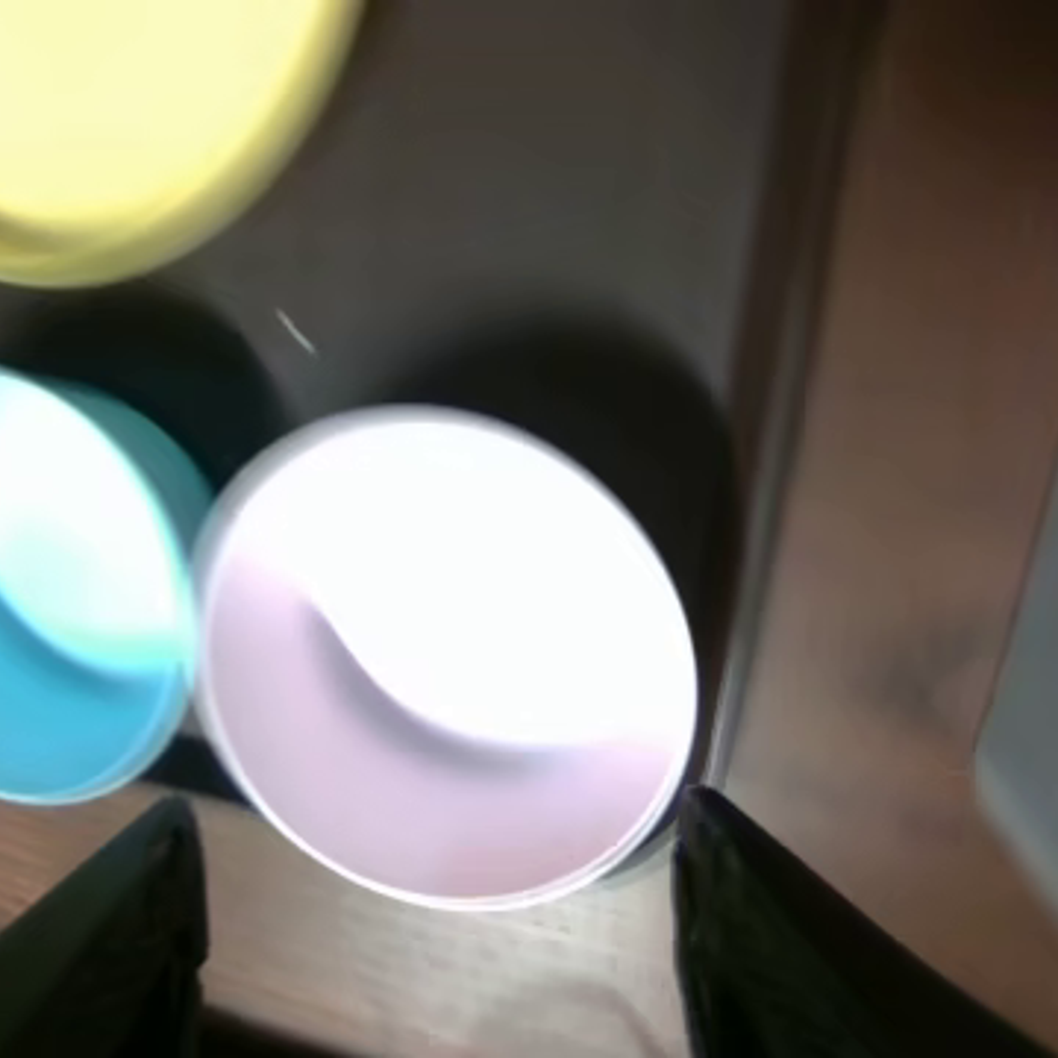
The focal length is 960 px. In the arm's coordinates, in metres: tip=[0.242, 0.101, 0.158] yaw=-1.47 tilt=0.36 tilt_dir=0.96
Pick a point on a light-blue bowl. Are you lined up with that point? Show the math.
Light-blue bowl: at (1, 501)
Spot straight below the gripper: (594, 549)
Error right in the picture: about -0.181 m
Error up in the picture: about 0.002 m
Picture right, in the arm's axes = (cos(yaw), sin(yaw)) = (cos(-1.47), sin(-1.47)) = (0.101, -0.995)
Picture up, in the arm's axes = (-sin(yaw), cos(yaw)) = (0.995, 0.101)
Move = error right * picture right + error up * picture up = -0.181 * (0.101, -0.995) + 0.002 * (0.995, 0.101) = (-0.016, 0.180) m
Goal = tip + move = (0.242, 0.101) + (-0.016, 0.180) = (0.226, 0.281) m
Length of the move = sqrt((-0.016)^2 + 0.180^2) = 0.181 m
Lined up (within 0.02 m)? 0.181 >= 0.02, so no
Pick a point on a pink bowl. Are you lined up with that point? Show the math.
Pink bowl: at (433, 574)
Spot straight below the gripper: (594, 549)
Error right in the picture: about -0.043 m
Error up in the picture: about -0.011 m
Picture right, in the arm's axes = (cos(yaw), sin(yaw)) = (cos(-1.47), sin(-1.47)) = (0.101, -0.995)
Picture up, in the arm's axes = (-sin(yaw), cos(yaw)) = (0.995, 0.101)
Move = error right * picture right + error up * picture up = -0.043 * (0.101, -0.995) + (-0.011) * (0.995, 0.101) = (-0.015, 0.042) m
Goal = tip + move = (0.242, 0.101) + (-0.015, 0.042) = (0.227, 0.143) m
Length of the move = sqrt((-0.015)^2 + 0.042^2) = 0.045 m
Lined up (within 0.02 m)? 0.045 >= 0.02, so no
